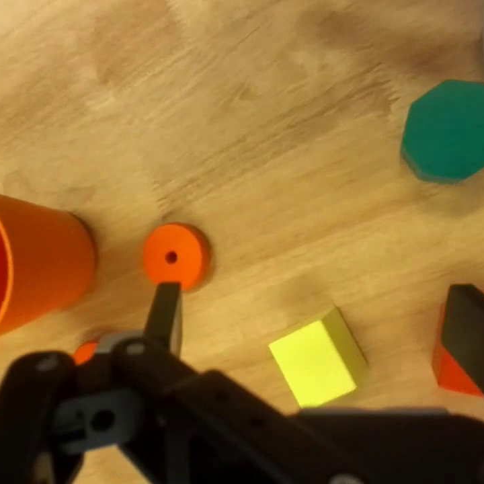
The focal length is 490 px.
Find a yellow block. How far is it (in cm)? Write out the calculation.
Position in the image: (318, 357)
Edge pixels: (301, 324), (339, 396)
Apparent size = sqrt((339 - 301)**2 + (396 - 324)**2) = 81 px
Real size ~ 3.5 cm
Distance = focal length * real size / apparent size = 490 * 3.5 / 81 = 21.2 cm
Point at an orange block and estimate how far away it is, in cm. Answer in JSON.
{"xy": [452, 378], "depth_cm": 20.7}
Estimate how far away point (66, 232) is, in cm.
26.0
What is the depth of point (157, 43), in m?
0.272
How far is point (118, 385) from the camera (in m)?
0.110
